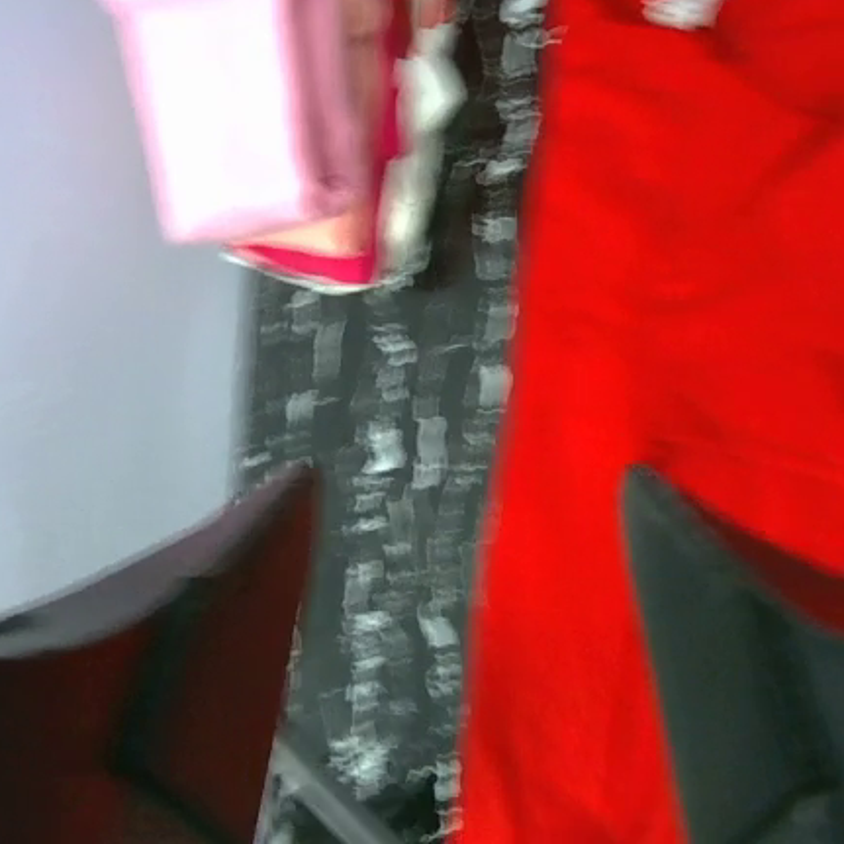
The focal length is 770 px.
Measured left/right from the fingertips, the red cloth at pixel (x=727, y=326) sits 12.6 centimetres to the right.
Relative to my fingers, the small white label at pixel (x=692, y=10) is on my right.
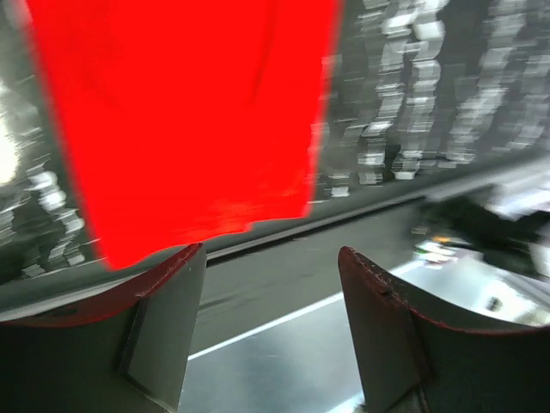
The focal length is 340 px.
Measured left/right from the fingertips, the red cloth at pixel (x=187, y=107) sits 6.6 centimetres to the left.
